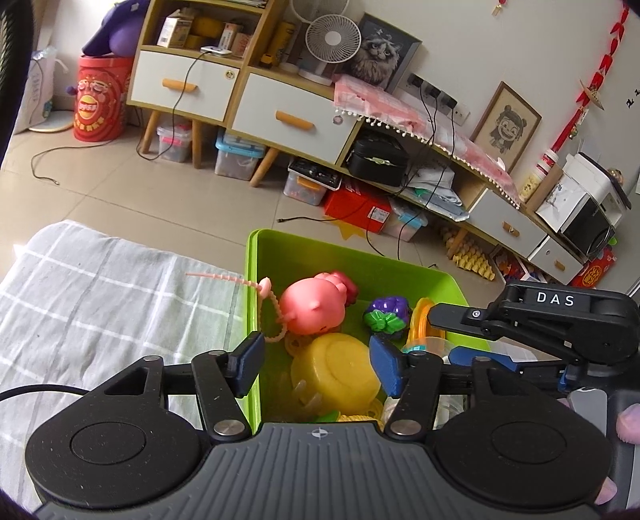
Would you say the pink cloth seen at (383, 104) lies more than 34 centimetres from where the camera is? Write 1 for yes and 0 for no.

1

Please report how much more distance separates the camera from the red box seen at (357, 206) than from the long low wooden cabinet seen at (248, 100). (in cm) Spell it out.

twenty-six centimetres

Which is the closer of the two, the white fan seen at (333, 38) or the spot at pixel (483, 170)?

the white fan seen at (333, 38)

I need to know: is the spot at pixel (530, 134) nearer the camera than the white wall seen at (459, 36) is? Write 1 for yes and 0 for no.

0

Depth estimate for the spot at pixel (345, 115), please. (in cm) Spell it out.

eighty-one centimetres

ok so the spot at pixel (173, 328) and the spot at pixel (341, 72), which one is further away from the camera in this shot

the spot at pixel (341, 72)

